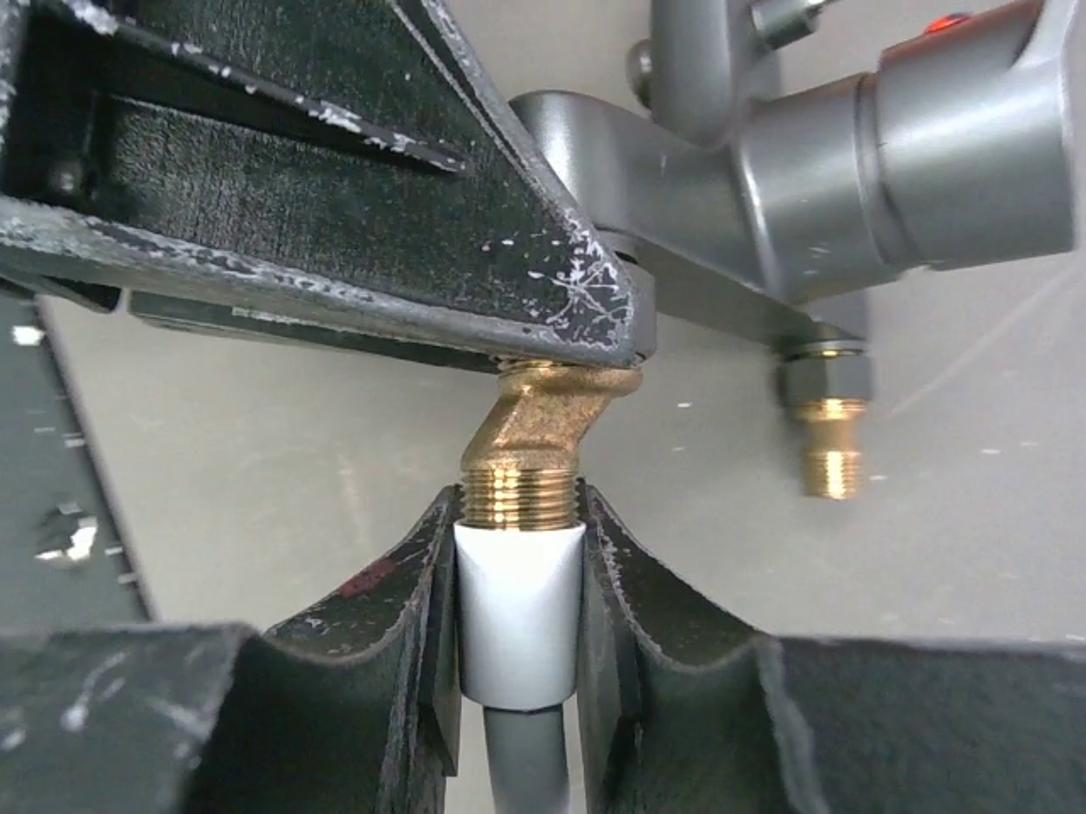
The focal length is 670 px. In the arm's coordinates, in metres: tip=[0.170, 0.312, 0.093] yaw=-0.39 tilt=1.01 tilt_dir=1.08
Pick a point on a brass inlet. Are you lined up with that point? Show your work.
Brass inlet: at (832, 458)
Spot straight below the gripper: (526, 502)
Gap right in the picture ≈ 0.111 m
Gap up in the picture ≈ 0.016 m
Picture right, in the arm's axes = (cos(yaw), sin(yaw)) = (cos(-0.39), sin(-0.39)) = (0.925, -0.380)
Picture up, in the arm's axes = (-sin(yaw), cos(yaw)) = (0.380, 0.925)
Move = gap right · picture right + gap up · picture up = 0.111 · (0.925, -0.380) + 0.016 · (0.380, 0.925) = (0.109, -0.027) m
Target = tip + move = (0.170, 0.312) + (0.109, -0.027) = (0.279, 0.285) m
Distance to move = √(0.109² + (-0.027)²) = 0.112 m
Lined up (within 0.02 m)? 0.112 ≥ 0.02, so no
